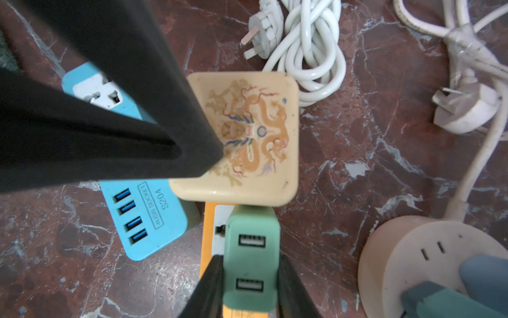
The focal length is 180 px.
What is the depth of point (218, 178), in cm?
7.3
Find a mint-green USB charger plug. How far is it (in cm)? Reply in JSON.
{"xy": [253, 226], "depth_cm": 8.1}
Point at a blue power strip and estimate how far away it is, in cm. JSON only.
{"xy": [152, 217], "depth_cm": 13.1}
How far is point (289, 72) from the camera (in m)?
0.14
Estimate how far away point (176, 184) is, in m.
0.07
